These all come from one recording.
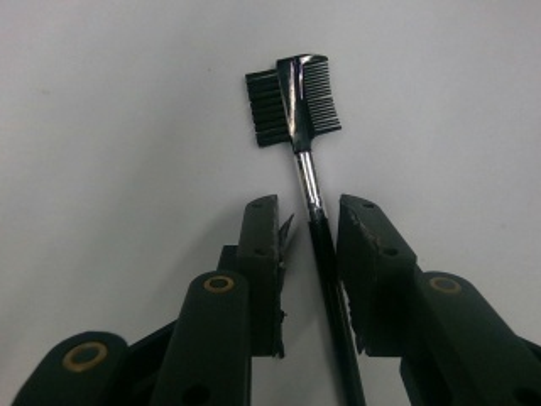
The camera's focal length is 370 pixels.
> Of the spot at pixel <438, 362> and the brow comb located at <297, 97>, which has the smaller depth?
The spot at pixel <438, 362>
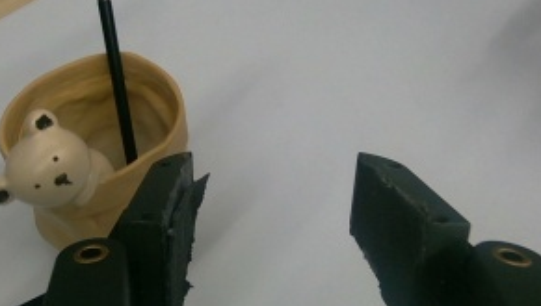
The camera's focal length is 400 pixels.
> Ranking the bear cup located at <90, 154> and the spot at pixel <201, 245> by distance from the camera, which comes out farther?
The spot at pixel <201, 245>
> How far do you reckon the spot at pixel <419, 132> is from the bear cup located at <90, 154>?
Roughly 0.219 m
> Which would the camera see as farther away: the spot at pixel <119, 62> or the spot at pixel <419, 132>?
The spot at pixel <419, 132>
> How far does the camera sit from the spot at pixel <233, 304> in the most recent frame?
Roughly 0.209 m
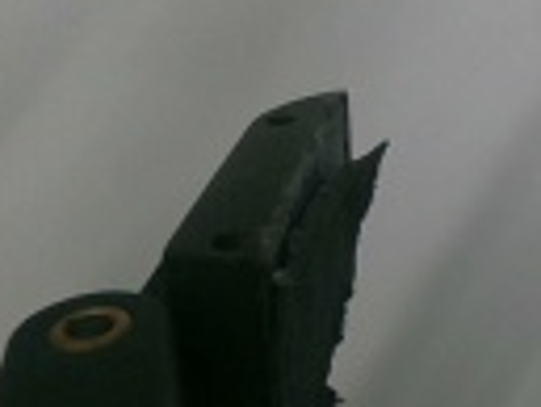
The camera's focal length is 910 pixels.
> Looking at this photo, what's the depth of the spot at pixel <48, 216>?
Roughly 0.179 m
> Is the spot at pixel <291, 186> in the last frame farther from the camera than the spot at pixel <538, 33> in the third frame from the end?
No
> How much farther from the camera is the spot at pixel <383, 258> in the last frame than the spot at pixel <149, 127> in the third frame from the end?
0.046 m
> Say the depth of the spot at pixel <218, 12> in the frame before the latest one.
Roughly 0.322 m
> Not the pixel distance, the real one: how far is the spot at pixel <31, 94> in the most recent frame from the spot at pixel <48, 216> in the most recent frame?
Roughly 0.024 m
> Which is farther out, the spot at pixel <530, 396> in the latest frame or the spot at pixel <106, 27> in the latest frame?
The spot at pixel <106, 27> in the latest frame
